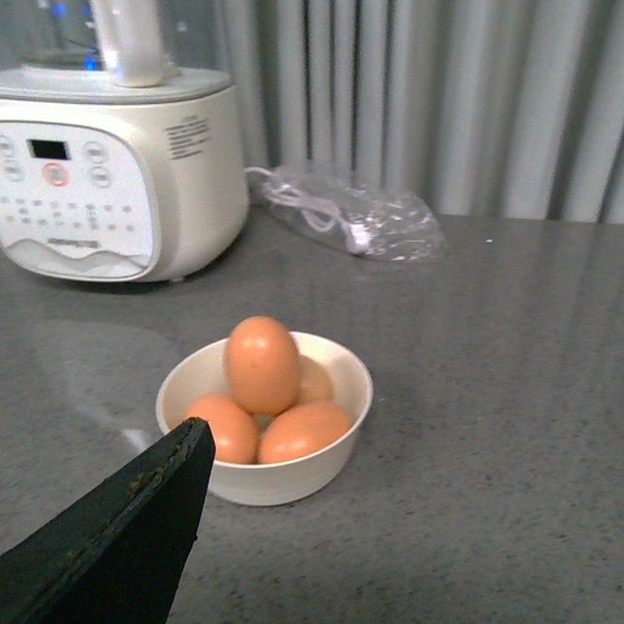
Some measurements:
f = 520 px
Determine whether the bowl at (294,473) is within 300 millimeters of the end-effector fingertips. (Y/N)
Y
